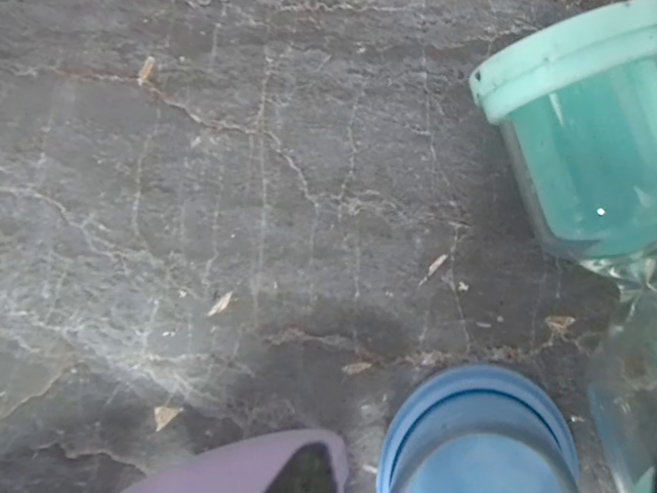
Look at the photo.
Would the spot at (133,188) be more than 7.2 centimeters from the camera in this shot? (Y/N)
Y
How far off is the spot at (173,356) from the spot at (398,320) in centimetres?
roughly 5.0 centimeters
I want to know how far the spot at (85,229) is from the camera. I need it in centimetres.
It's about 16.8 centimeters away.
Is the separation between the spot at (23,345) and the camera under 10 centimeters? (Y/N)
N
What distance is the spot at (398,320) from the camera at in centimetres?
I'd estimate 15.6 centimeters.
What depth does the camera see the spot at (173,356) at in centimetres?
Looks like 16.5 centimeters.
